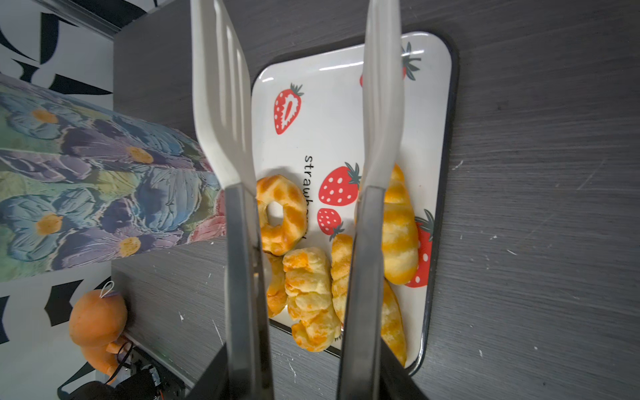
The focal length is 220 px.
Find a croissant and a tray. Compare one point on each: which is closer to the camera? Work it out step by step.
Croissant: at (307, 281), depth ≈ 25.6 cm
Tray: at (307, 142), depth ≈ 30.5 cm
Compare the depths: 25.6 < 30.5
Closer: croissant
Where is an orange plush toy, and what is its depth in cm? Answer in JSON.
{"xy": [98, 314], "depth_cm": 49.9}
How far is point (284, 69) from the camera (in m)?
0.312
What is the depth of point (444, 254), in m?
0.233
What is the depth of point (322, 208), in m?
0.297
